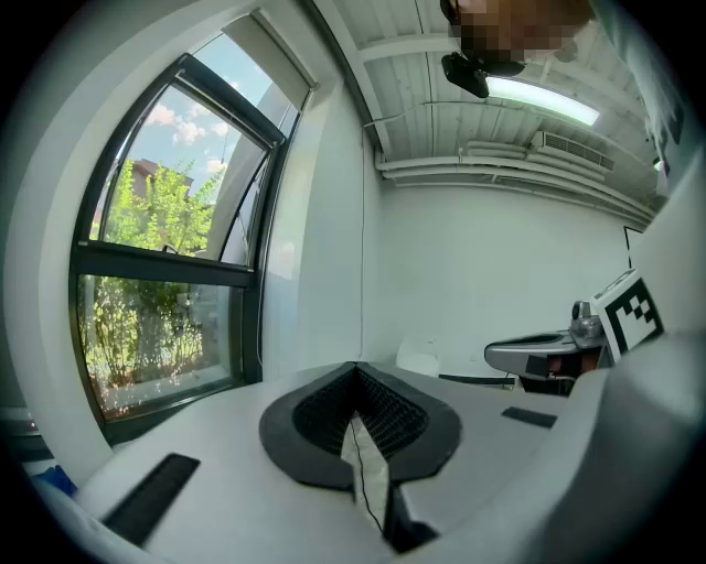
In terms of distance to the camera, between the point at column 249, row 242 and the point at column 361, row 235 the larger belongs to the point at column 361, row 235.
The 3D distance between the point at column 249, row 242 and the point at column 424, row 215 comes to 1.84 meters.
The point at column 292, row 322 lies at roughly 0.69 meters from the camera.
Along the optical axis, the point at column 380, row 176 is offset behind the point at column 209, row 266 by 1.31 meters.
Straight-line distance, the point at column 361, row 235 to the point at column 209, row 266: 1.09 meters.
